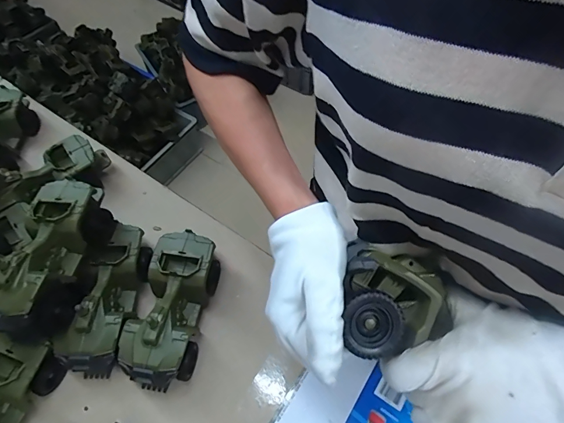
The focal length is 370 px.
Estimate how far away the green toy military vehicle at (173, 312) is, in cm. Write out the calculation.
Opposite edges: (191, 230), (147, 388)
Actual size ≈ 21.1 cm
Size in the image = √((191 − 147)² + (388 − 230)²) = 164 px
Distance = focal length × actual size ÷ size in the image = 370 × 21.1 ÷ 164 = 47.6 cm
